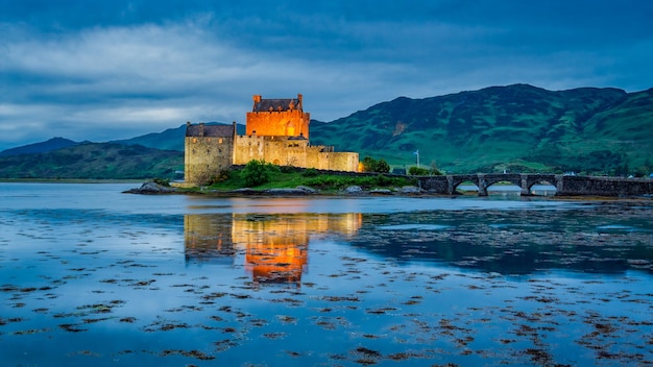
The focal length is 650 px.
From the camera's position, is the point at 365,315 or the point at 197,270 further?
the point at 197,270

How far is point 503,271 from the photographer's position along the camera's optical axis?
68.7 feet

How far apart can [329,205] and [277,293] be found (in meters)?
49.2

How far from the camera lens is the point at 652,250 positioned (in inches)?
1053

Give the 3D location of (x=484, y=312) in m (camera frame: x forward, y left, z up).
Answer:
(14.91, -3.64, -2.96)

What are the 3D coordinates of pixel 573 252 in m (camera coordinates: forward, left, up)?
(25.94, -9.87, -2.78)

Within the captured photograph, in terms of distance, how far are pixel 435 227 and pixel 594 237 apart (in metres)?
9.16

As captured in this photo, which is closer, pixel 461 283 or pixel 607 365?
pixel 607 365

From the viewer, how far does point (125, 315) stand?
14.5 m

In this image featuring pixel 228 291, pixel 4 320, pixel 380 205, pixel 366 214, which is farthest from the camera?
pixel 380 205

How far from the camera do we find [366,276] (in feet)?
65.3

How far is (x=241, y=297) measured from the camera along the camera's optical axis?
1641 cm

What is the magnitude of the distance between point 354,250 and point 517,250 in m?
6.72

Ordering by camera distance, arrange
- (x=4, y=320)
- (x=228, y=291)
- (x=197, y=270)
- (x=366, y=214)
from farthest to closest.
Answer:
1. (x=366, y=214)
2. (x=197, y=270)
3. (x=228, y=291)
4. (x=4, y=320)

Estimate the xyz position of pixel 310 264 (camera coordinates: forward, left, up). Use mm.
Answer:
(22562, 563, -2815)

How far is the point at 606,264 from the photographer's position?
22.7m

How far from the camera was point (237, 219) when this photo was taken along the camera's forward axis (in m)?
44.8

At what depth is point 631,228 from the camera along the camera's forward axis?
37.6m

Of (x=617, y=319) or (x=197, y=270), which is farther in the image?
(x=197, y=270)

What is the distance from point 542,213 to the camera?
176ft

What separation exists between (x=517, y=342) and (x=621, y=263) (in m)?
12.7

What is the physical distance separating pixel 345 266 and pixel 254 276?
151 inches

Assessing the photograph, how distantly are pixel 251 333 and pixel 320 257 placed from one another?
1178cm
